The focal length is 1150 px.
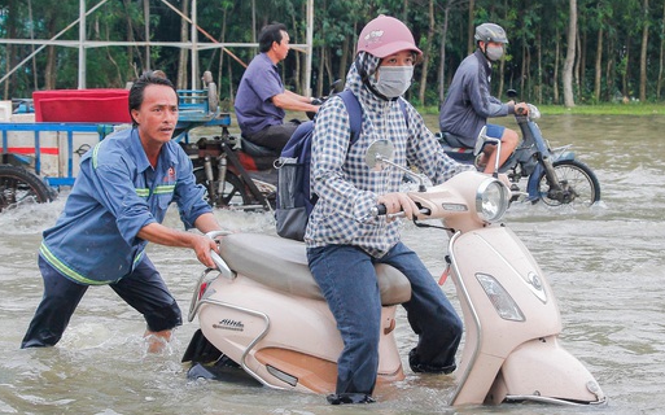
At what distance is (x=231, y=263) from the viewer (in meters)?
4.82

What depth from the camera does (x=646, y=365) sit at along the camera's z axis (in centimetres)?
550

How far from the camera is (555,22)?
96.5 ft

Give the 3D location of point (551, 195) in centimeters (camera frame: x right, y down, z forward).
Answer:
(213, -12, 1111)

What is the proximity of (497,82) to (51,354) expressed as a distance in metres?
25.6

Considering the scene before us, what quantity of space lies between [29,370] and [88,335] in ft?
2.83

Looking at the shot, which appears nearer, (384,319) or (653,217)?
(384,319)

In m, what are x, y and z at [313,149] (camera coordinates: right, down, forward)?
(-0.08, -0.23, 4.51)

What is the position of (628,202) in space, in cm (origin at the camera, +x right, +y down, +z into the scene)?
(301, -5, 1165)

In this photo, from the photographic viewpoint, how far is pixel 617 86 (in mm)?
31168

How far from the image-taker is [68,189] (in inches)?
475

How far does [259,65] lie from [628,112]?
17649 mm

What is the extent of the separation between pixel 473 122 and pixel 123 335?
5180mm

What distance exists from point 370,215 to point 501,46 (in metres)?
6.25

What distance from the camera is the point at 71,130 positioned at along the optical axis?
9971 millimetres

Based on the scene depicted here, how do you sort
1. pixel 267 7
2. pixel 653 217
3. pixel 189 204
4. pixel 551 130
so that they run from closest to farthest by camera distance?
pixel 189 204 < pixel 653 217 < pixel 551 130 < pixel 267 7

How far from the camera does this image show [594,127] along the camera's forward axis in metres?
21.3

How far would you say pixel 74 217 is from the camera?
4.99m

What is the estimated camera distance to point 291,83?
2725cm

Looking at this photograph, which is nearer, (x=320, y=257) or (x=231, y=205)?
(x=320, y=257)

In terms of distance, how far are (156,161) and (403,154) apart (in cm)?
108

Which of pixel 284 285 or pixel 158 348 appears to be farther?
pixel 158 348

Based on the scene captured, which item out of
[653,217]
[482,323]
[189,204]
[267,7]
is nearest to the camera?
[482,323]
